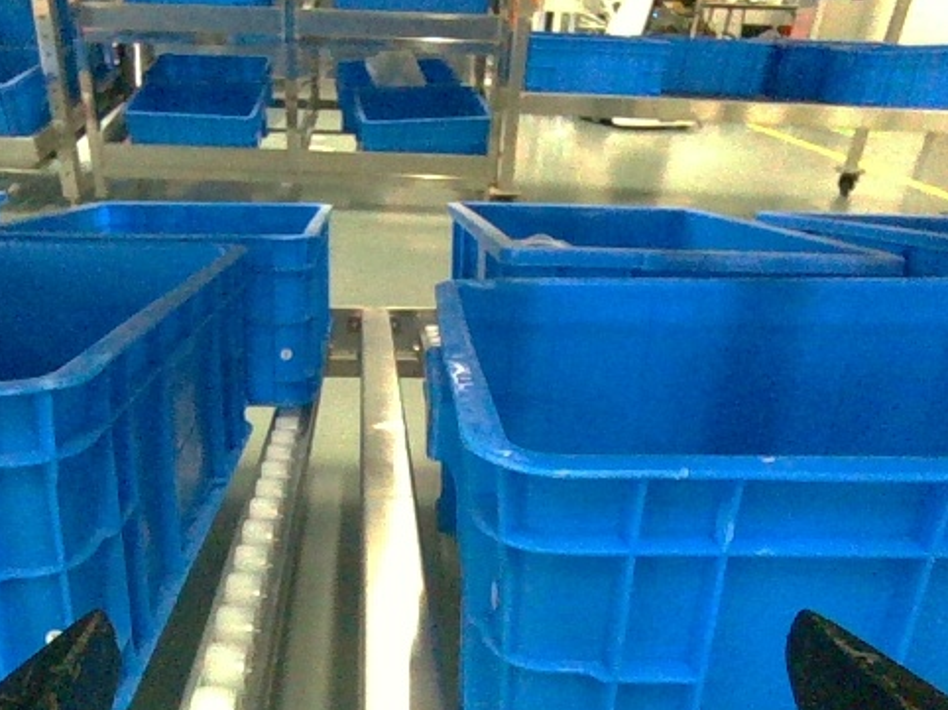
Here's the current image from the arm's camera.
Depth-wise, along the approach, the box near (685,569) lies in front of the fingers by one hundred twenty-three millimetres.
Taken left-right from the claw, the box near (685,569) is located eighty-five millimetres right.
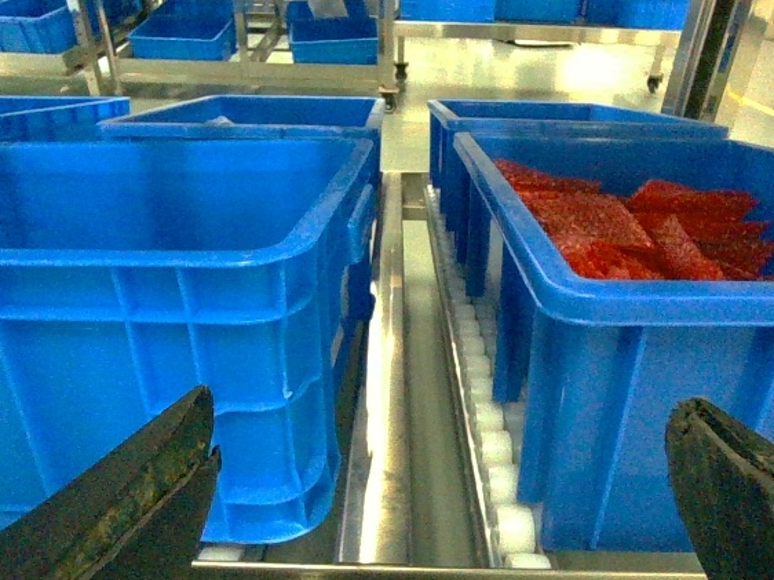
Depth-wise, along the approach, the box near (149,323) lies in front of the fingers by one hundred twenty-one millimetres.
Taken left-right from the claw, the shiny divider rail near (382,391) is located twenty millimetres left.
